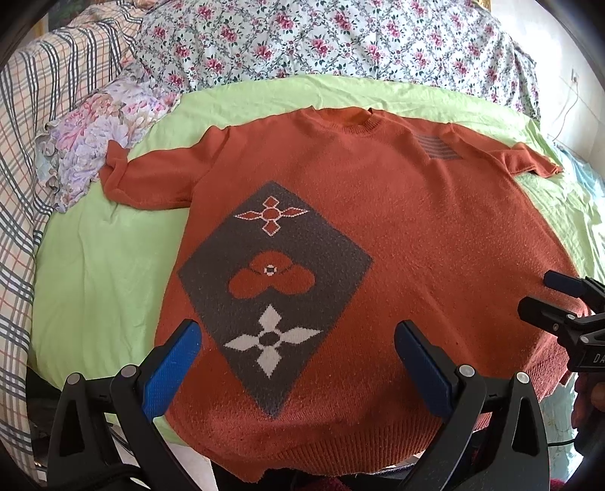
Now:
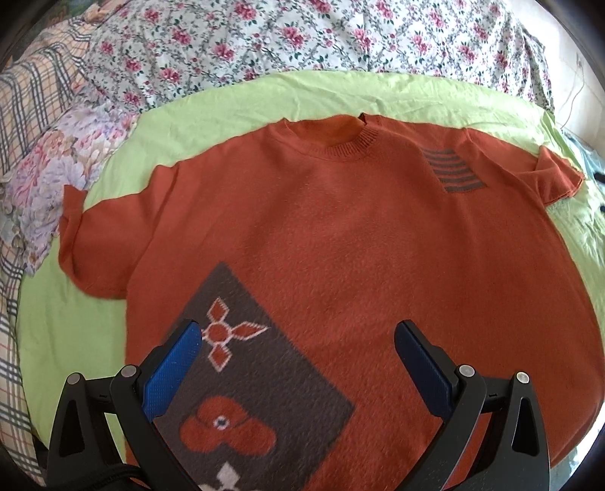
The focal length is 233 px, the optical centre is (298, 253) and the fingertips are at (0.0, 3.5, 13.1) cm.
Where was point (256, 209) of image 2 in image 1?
[295, 154]
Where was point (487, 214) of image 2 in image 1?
[460, 172]
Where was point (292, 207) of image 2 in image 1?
[322, 154]
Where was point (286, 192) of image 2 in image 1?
[316, 147]
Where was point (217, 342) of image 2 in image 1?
[270, 219]
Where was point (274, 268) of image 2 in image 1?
[311, 182]
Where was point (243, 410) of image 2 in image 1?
[289, 259]
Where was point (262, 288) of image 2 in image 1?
[303, 191]
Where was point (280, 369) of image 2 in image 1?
[318, 232]
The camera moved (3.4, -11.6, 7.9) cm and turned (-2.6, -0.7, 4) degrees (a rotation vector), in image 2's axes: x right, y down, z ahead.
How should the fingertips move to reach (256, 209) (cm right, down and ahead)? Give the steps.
Same point in image 1: (295, 154)
Lens distortion: too large to triangulate
Estimated depth ≈ 24.1 cm
Right of the camera ≈ -4.4 cm
Down from the camera ≈ -4.7 cm
From the fingertips = (right, down, depth) - fingertips = (-4.4, -4.7, 24.1) - (0.0, 3.5, 13.1) = (-4.4, -8.2, 11.0) cm
Between the fingers? no
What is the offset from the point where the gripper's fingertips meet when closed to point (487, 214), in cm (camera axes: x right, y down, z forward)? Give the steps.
Same point in image 1: (460, 172)
Lens distortion: too large to triangulate
Estimated depth ≈ 20.6 cm
Right of the camera ≈ 22.4 cm
Down from the camera ≈ -4.7 cm
From the fingertips = (right, down, depth) - fingertips = (22.4, -4.7, 20.6) - (0.0, 3.5, 13.1) = (22.4, -8.2, 7.5) cm
Between the fingers? no
